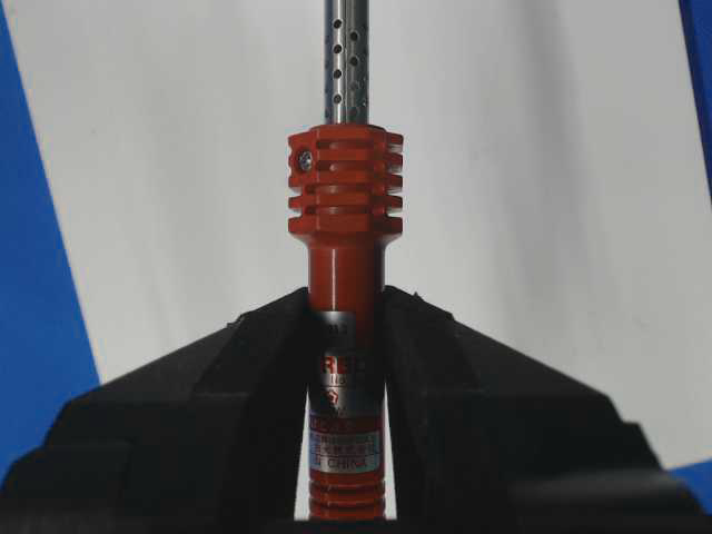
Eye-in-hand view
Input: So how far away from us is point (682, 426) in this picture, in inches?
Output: Somewhere near 10.3 inches.
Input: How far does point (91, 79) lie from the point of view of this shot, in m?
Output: Roughly 0.246 meters.
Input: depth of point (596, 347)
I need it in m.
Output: Depth: 0.258 meters.
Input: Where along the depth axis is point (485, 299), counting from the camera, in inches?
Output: Its depth is about 10.1 inches.
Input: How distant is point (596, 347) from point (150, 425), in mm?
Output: The distance is about 212 millimeters.
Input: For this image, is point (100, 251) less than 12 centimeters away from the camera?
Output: No
